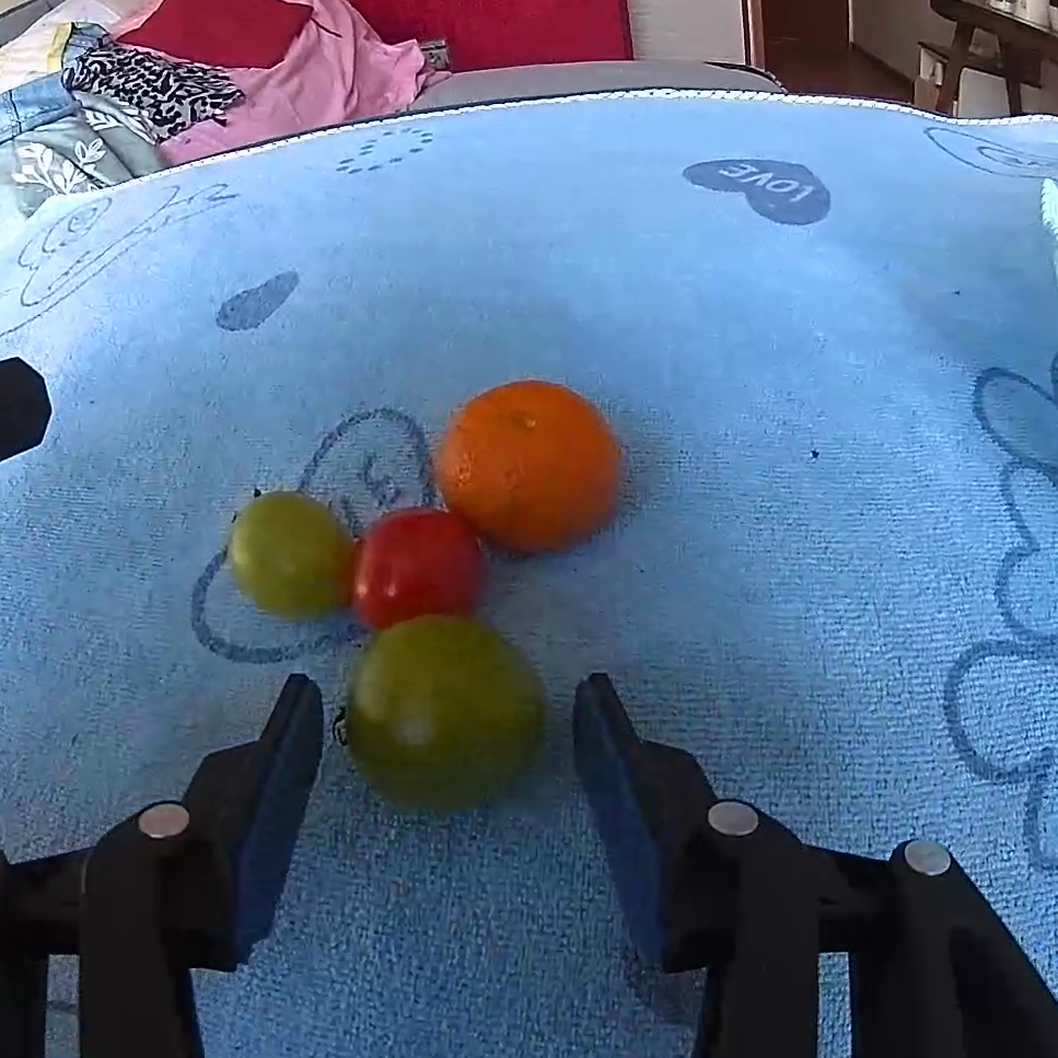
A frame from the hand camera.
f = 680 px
Prompt: Moving the yellow-green tomato at (288, 550) which way, left or right, would make it less off-centre in the picture?
Response: right

Prompt: With pixel x increasing to the right, is the yellow-green tomato at (288, 550)'s x-coordinate minus the image centre's x positive or negative?
Response: negative

